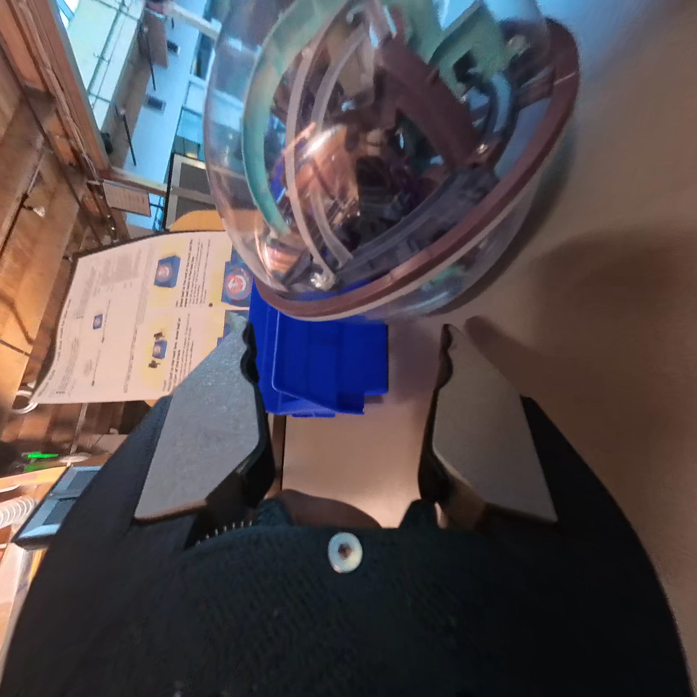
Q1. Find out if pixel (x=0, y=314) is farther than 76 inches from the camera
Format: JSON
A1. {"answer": true}

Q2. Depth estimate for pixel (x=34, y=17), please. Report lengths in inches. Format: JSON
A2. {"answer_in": 123}

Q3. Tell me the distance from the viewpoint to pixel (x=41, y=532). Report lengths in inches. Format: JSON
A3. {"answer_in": 19}

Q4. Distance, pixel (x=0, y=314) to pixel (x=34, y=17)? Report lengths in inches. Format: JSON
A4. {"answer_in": 134}

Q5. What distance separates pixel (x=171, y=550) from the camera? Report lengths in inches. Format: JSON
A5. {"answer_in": 2}

